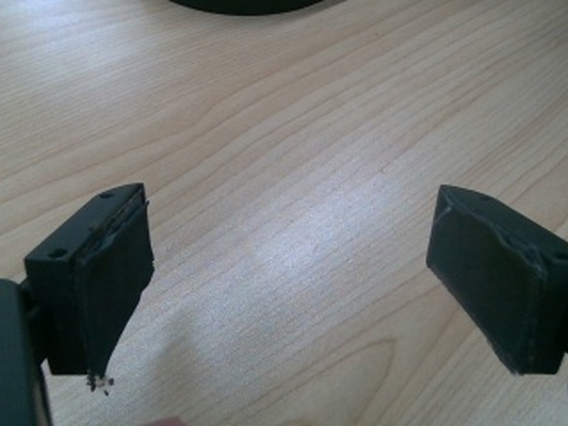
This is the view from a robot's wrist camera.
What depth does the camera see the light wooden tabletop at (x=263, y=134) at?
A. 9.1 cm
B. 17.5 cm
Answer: B
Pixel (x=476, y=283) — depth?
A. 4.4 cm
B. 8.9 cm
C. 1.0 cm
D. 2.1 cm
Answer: B
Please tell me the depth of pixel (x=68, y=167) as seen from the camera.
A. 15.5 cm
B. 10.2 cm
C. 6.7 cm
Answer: A
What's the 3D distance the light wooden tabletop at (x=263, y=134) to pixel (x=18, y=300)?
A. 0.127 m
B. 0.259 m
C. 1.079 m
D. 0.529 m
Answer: A
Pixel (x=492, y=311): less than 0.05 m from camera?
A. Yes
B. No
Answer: B
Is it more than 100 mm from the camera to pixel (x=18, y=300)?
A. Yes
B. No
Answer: B
